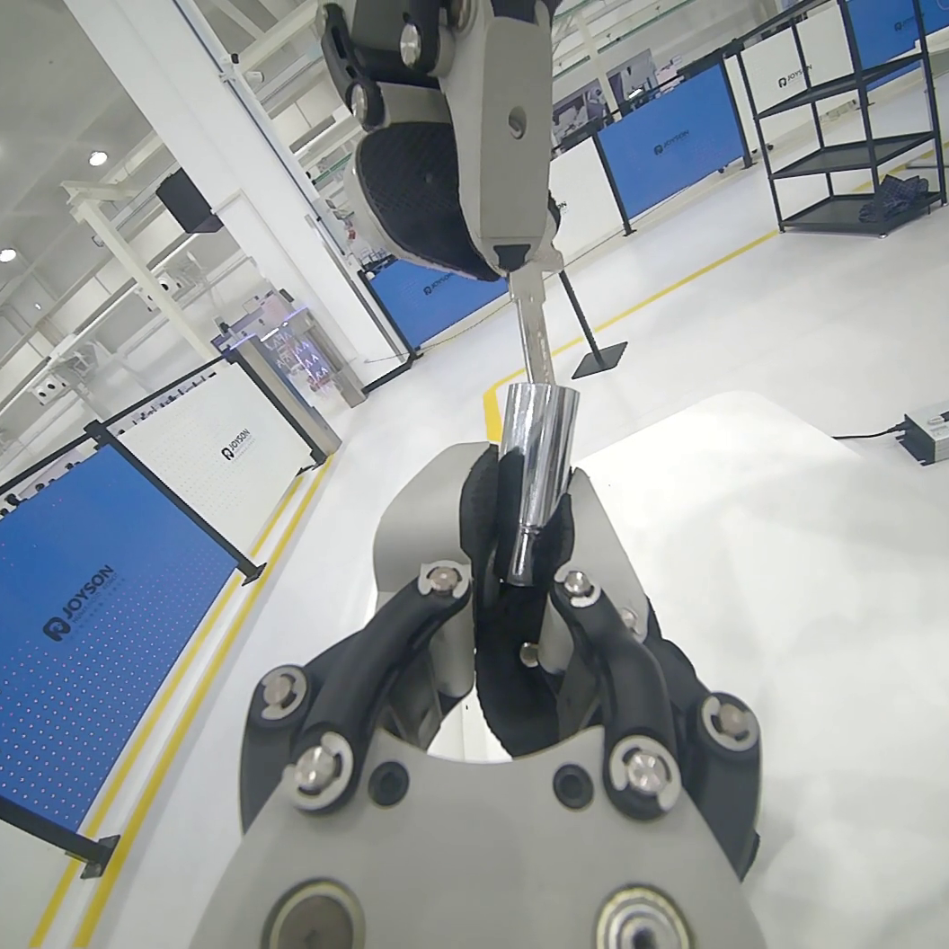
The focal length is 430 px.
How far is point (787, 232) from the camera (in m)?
2.530
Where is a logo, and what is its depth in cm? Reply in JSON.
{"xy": [75, 611], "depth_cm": 172.9}
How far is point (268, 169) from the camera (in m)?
3.981
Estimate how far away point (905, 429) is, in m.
1.079
